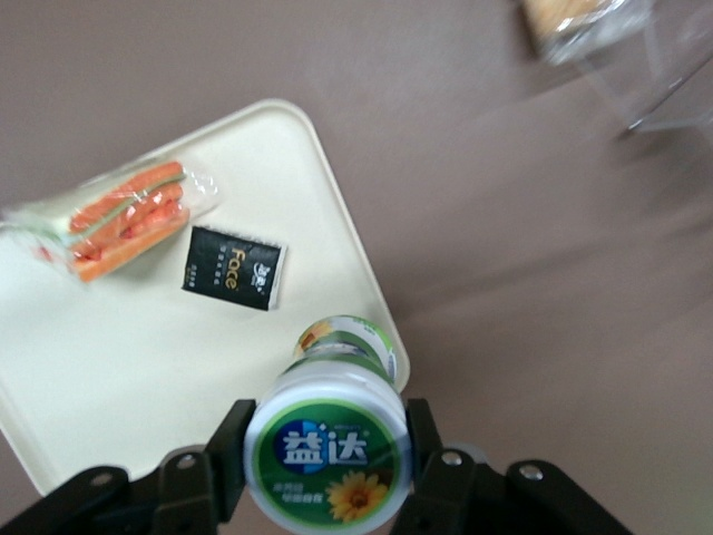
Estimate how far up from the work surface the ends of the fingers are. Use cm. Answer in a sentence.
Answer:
To bring its tips level with the work surface, the hand must descend 21.2 centimeters.
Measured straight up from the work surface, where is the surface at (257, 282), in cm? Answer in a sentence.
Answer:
The surface at (257, 282) is 3.2 centimeters above the work surface.
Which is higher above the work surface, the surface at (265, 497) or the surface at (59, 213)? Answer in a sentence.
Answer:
Of the surface at (265, 497) and the surface at (59, 213), the surface at (265, 497) is higher.
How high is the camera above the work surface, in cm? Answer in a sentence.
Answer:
The lens's height over the work surface is 35.3 centimeters.
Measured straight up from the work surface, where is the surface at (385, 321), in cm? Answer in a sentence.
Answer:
Relative to the work surface, the height of the surface at (385, 321) is 0.0 centimeters.
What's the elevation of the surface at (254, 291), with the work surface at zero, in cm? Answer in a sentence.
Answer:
Measured up from the work surface, the surface at (254, 291) is at 3.2 centimeters.
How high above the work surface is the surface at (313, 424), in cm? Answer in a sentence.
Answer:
Measured up from the work surface, the surface at (313, 424) is at 23.8 centimeters.
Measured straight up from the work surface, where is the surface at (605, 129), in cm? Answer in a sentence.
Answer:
The surface at (605, 129) is 0.0 centimeters above the work surface.
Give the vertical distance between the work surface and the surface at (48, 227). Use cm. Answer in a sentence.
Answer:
Measured up from the work surface, the surface at (48, 227) is at 8.1 centimeters.
